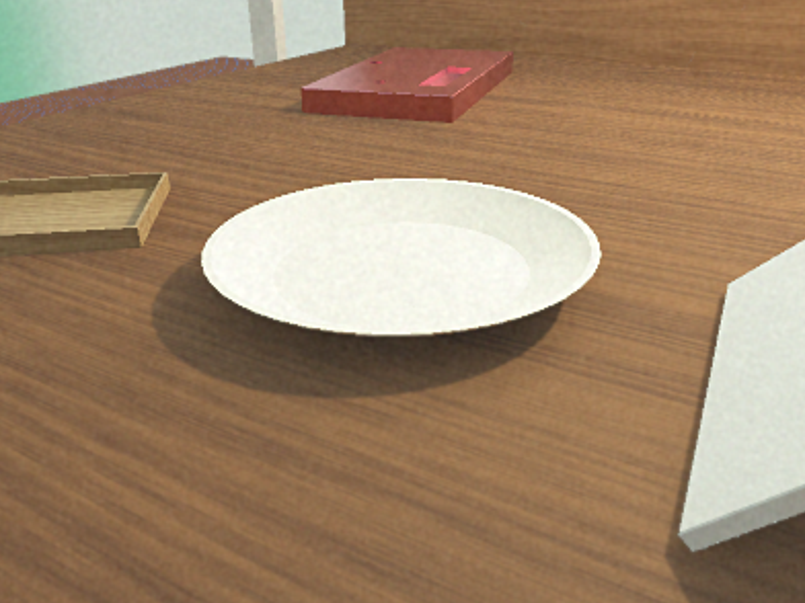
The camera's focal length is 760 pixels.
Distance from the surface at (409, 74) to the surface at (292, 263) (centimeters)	35.9
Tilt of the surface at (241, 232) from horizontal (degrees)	32
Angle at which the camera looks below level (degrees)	27
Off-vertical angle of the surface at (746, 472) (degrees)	45
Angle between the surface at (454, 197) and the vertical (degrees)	59
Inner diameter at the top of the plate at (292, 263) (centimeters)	15.6
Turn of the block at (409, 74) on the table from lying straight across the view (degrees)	71
